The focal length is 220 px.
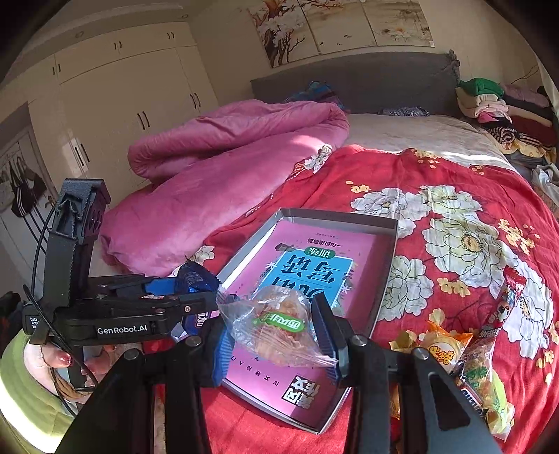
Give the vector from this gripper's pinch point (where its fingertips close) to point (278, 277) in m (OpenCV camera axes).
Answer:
(0.001, 0.012, 0.188)

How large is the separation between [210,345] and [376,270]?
0.253m

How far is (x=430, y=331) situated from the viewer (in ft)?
0.485

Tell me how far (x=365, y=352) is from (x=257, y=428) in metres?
0.183

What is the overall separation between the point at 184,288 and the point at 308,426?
176mm

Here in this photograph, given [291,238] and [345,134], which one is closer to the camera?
[291,238]

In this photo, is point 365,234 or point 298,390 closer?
point 298,390

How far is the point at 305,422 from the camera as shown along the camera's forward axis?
15.2cm

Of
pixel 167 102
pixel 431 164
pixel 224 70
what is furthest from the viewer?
pixel 224 70

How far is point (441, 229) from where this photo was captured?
0.919ft

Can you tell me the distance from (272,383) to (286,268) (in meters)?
0.173

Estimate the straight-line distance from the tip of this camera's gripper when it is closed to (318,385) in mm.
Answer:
126

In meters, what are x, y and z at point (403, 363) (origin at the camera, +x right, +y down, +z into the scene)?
(0.049, 0.046, 0.064)

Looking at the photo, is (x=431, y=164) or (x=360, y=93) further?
(x=360, y=93)

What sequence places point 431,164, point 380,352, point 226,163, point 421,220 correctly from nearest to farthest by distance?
1. point 380,352
2. point 421,220
3. point 431,164
4. point 226,163

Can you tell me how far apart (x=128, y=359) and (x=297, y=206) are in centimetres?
43.7

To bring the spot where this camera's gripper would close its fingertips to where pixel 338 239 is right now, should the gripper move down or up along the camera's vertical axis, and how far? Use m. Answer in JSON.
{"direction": "up", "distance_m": 0.045}

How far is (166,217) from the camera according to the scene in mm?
404

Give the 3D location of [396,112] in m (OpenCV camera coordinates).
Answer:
(0.946, -1.049, 1.278)

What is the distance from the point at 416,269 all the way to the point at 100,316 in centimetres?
33.7

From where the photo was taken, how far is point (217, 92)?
2.319 m

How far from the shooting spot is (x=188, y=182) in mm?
528

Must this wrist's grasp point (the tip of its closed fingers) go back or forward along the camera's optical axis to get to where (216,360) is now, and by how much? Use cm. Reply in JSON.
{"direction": "back", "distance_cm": 6.0}

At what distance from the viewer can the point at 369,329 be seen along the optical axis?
0.639 feet

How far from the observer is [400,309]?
216mm

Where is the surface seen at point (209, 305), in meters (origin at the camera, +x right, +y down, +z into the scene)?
(-0.057, 0.051, 0.168)

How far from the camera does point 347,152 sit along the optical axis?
0.612 m
